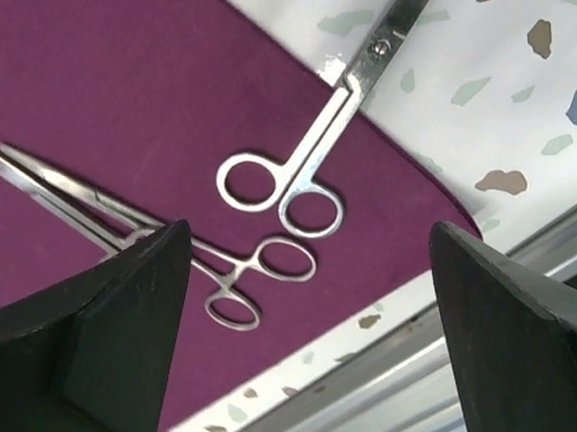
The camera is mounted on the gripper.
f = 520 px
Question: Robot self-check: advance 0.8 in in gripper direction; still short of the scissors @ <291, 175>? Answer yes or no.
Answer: Yes

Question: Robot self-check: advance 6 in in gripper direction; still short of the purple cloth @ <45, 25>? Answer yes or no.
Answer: No

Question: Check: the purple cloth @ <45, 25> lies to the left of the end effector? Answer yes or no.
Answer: Yes

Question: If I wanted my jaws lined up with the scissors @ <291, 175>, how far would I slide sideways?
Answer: 0.3 in to the left

